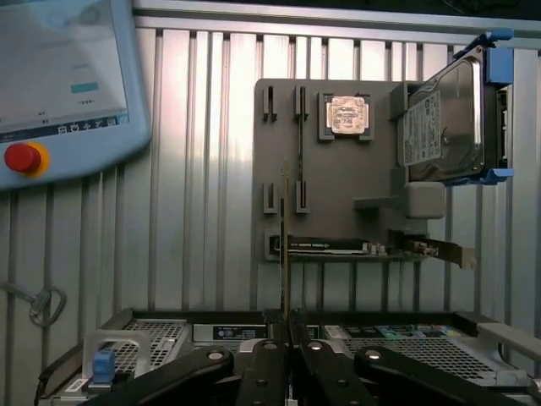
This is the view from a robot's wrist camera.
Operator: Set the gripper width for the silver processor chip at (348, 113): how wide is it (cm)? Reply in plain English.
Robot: The span of the silver processor chip at (348, 113) from edge to edge is 4.7cm.
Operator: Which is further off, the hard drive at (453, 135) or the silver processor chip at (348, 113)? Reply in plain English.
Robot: Between the hard drive at (453, 135) and the silver processor chip at (348, 113), the greater distance from the camera belongs to the silver processor chip.
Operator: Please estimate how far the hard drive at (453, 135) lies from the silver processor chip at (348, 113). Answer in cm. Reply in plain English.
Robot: The estimated distance from the silver processor chip at (348, 113) to the hard drive at (453, 135) is 12.9cm.
